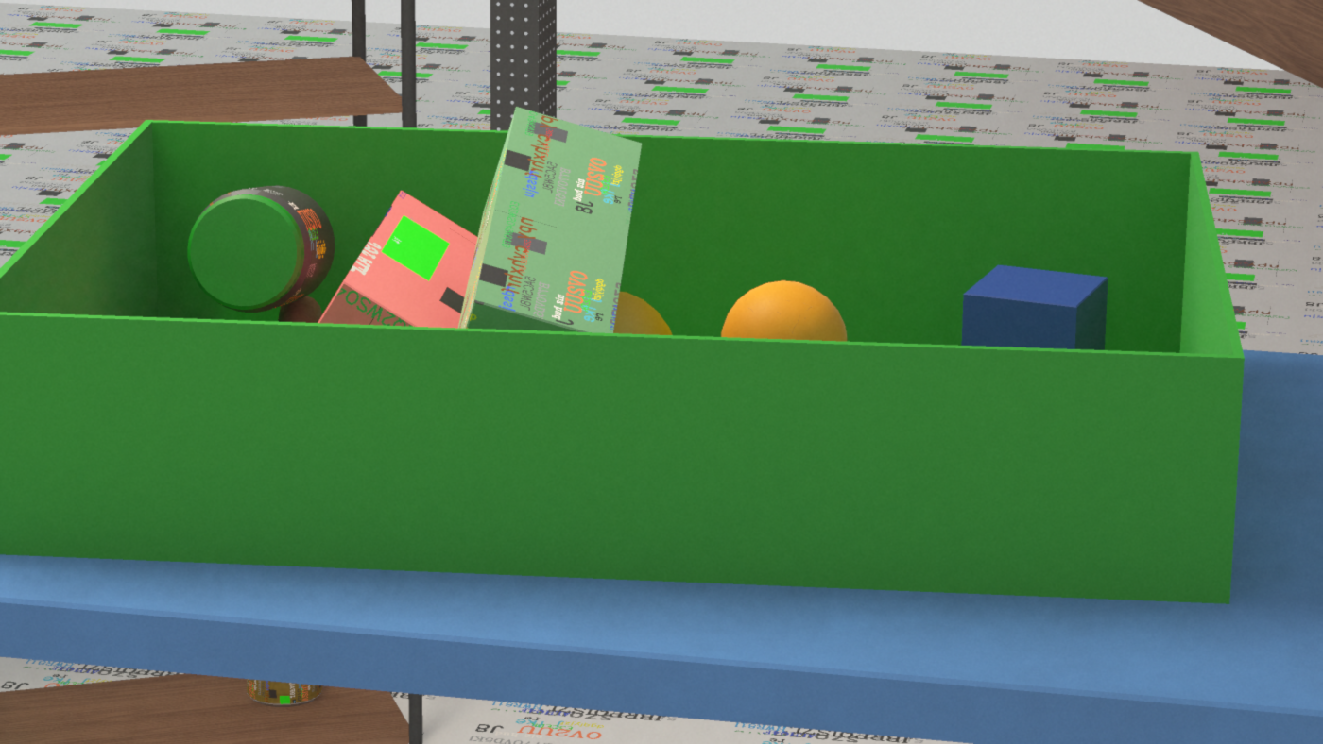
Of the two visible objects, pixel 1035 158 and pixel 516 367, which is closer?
pixel 516 367

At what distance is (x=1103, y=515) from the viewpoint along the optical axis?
1.691 m

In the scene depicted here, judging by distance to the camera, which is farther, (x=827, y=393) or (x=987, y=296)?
(x=987, y=296)

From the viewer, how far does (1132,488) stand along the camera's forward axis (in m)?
1.686

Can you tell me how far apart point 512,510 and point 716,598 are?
0.346 ft

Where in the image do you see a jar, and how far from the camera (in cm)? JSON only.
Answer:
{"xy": [261, 248], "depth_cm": 196.2}

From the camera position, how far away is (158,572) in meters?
1.725

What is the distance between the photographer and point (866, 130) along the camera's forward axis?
594.3cm

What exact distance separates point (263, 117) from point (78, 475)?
1573 millimetres

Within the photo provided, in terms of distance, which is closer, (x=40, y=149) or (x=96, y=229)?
(x=96, y=229)

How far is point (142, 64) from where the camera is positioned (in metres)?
6.366

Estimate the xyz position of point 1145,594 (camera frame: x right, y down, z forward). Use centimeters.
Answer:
(22.6, 10.4, 170.1)

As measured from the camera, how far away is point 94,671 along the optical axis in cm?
366.3

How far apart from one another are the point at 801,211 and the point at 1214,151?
3855 millimetres

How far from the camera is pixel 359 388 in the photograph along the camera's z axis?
67.13 inches

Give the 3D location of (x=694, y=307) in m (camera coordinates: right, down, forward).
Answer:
(0.019, -0.037, 2.092)

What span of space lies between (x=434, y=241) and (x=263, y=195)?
96 millimetres

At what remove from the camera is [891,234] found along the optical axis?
206.9 centimetres
